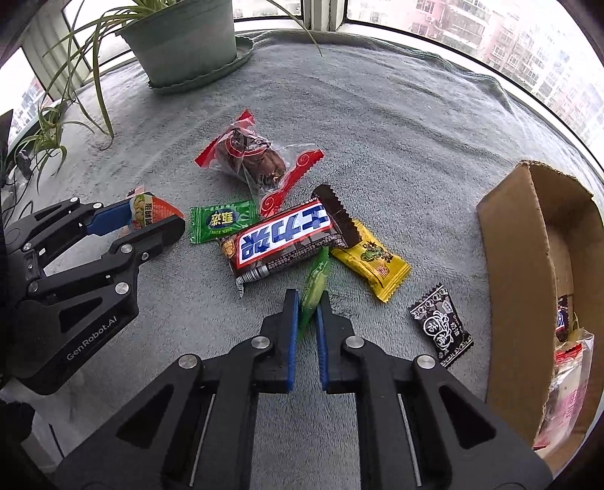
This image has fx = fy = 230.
Query: Is the surface at (479, 120) in front of the surface at (191, 262), as seen from the camera? (Y/N)
Result: N
Query: Which lies at a shorter distance from the camera: the surface at (436, 193) or the surface at (400, 306)?
Result: The surface at (400, 306)
Query: camera to the surface at (130, 154) distance pls
(in cm) Round it.
Result: About 18 centimeters
Query: I'd like to know which is nearer the camera: the surface at (214, 65) or the surface at (225, 184).
Result: The surface at (225, 184)
Query: What distance separates the surface at (436, 193) from the surface at (400, 306) (cm)? Round it.
Result: About 9 centimeters
Query: From the surface at (225, 184), how far is the surface at (130, 154) (cm)? Round it.
Result: About 13 centimeters
